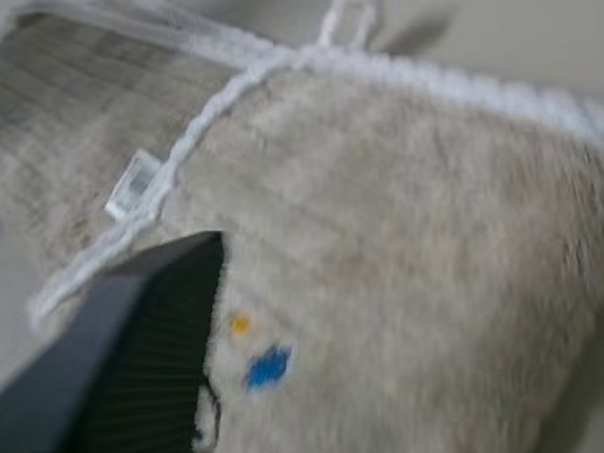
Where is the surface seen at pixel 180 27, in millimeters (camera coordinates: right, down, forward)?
(-52, -86, 281)

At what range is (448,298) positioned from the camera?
0.135 meters

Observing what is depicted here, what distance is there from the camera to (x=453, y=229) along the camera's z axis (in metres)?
0.141

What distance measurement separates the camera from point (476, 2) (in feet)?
0.665

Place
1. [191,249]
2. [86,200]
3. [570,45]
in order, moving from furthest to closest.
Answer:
1. [86,200]
2. [570,45]
3. [191,249]

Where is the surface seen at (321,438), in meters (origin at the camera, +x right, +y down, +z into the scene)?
(0.004, 0.043, 0.136)

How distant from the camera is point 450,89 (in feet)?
0.534

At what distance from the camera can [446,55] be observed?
0.197 meters

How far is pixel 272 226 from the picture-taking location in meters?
0.171

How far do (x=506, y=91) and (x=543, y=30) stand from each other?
0.146 ft

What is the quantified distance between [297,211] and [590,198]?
7.2 cm

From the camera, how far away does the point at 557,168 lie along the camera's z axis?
0.443 ft

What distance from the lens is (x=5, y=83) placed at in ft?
1.027

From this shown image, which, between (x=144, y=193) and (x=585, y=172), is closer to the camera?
(x=585, y=172)

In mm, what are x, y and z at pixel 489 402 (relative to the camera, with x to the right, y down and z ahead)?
(37, 34, 126)

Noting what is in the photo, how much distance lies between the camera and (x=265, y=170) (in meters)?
0.182

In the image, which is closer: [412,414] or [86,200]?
[412,414]

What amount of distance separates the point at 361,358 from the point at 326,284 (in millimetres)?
21

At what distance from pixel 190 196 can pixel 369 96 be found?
0.201ft

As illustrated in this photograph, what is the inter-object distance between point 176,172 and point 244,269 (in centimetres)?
5.1

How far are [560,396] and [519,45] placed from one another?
104 mm

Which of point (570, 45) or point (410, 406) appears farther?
point (570, 45)

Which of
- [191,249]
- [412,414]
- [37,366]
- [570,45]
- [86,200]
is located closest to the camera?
[37,366]
